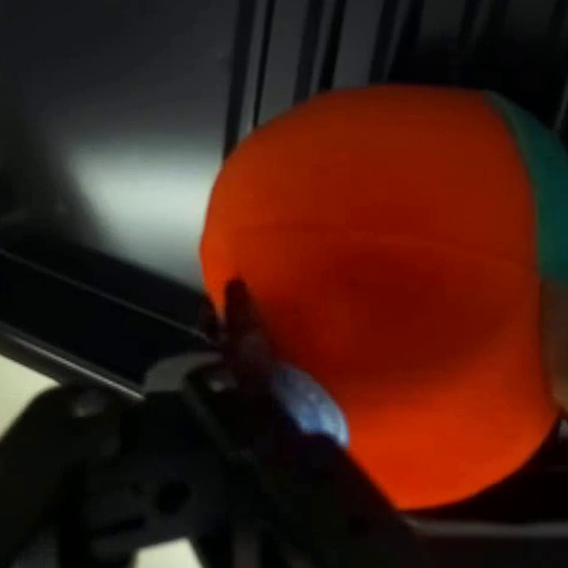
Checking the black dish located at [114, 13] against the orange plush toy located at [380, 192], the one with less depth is the orange plush toy.
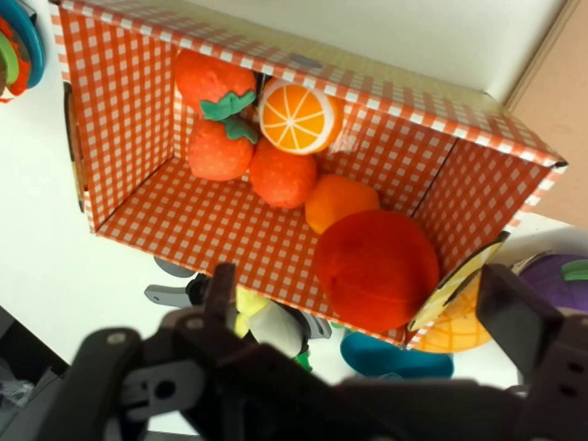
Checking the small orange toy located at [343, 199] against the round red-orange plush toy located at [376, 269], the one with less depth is the round red-orange plush toy.
